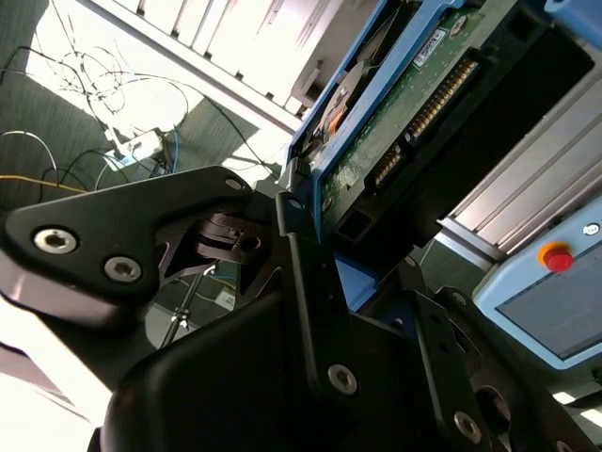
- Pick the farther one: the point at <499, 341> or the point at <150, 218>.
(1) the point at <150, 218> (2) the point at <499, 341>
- 2
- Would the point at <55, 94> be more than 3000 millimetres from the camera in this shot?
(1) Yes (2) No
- 2
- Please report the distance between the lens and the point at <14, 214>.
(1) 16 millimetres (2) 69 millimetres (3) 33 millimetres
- 2
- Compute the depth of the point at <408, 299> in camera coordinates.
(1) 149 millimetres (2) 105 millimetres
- 2
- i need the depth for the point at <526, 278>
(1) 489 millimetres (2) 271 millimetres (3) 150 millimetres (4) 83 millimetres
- 1
